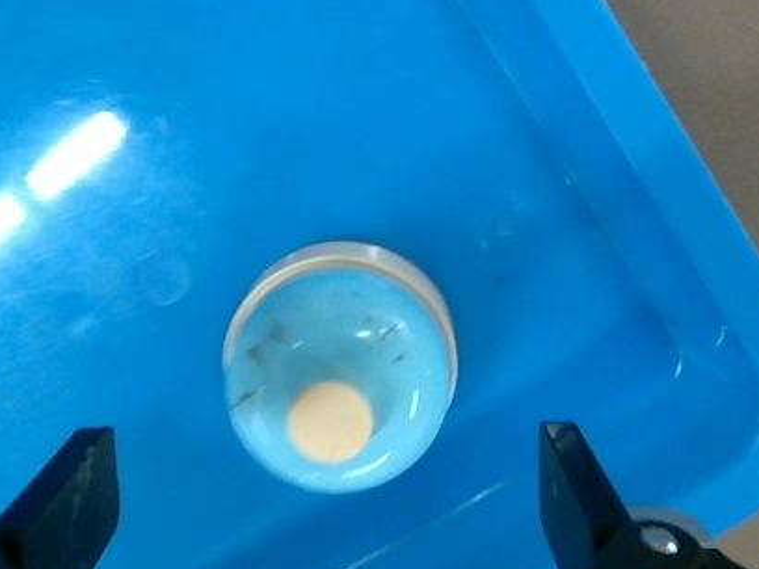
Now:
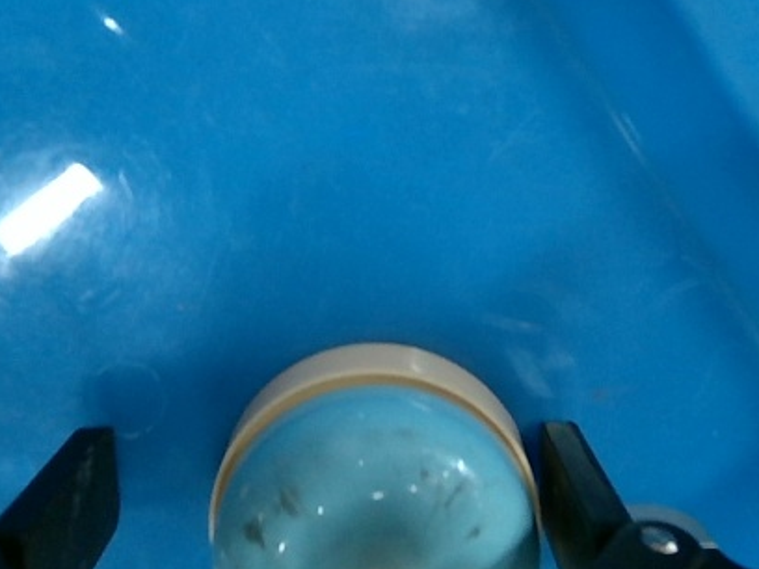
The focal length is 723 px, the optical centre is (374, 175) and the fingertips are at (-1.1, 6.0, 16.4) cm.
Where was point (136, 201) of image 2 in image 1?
[169, 136]
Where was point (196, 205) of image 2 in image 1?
[212, 139]
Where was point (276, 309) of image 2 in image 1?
[273, 215]
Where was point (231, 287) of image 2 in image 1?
[238, 199]
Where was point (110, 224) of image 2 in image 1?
[150, 151]
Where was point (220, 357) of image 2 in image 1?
[232, 249]
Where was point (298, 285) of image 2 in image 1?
[289, 199]
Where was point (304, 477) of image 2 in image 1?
[288, 321]
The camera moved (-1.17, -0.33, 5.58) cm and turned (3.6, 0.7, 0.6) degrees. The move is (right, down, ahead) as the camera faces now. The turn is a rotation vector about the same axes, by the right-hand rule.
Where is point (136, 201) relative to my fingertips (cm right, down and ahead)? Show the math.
Match in image 1: (169, 136)
Lens distortion: small
With the camera's turn undone = (169, 136) rotated by (-3.6, -0.7, -0.6) degrees = (160, 184)
Disparity in x = 160 - 136 = 24 px
Pixels from centre = 160 - 374 = -214 px
Depth = (focal length * move right - pixels from centre * move ahead) / disparity = (723 * (-1.17) - (-214) * 5.58) / 24 = (-845.91 - (-1194.12)) / 24 = 348.21 / 24 = 14.5 cm
Right of the camera = (x - centre x) * depth / focal length = (136 - 374) * 14.5 / 723 = -4.8 cm
Down from the camera = (y - centre y) * depth / focal length = (201 - 175) * 14.5 / 723 = 0.5 cm
From the fingertips = (right, down, depth) - fingertips = (-4.8, 0.5, 14.5) - (-1.1, 6.0, 16.4) = (-3.7, -5.5, -1.9) cm
Would the fingertips close on that exact spot? no
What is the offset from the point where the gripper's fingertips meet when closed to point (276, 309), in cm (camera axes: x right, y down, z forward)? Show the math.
Match in image 1: (273, 215)
Lens distortion: small
With the camera's turn undone = (273, 215) rotated by (-3.6, -0.7, -0.6) degrees = (264, 262)
Disparity in y = 262 - 309 = -47 px
Pixels from centre = 262 - 175 = 87 px
Depth = (focal length * move down - pixels from centre * move ahead) / disparity = (723 * (-0.33) - 87 * 5.58) / (-47) = (-238.59 - 485.46) / (-47) = -724.05 / (-47) = 15.4 cm
Right of the camera = (x - centre x) * depth / focal length = (276 - 374) * 15.4 / 723 = -2.1 cm
Down from the camera = (y - centre y) * depth / focal length = (309 - 175) * 15.4 / 723 = 2.9 cm
From the fingertips = (right, down, depth) - fingertips = (-2.1, 2.9, 15.4) - (-1.1, 6.0, 16.4) = (-1.0, -3.1, -1.0) cm
Would the fingertips close on that exact spot? no
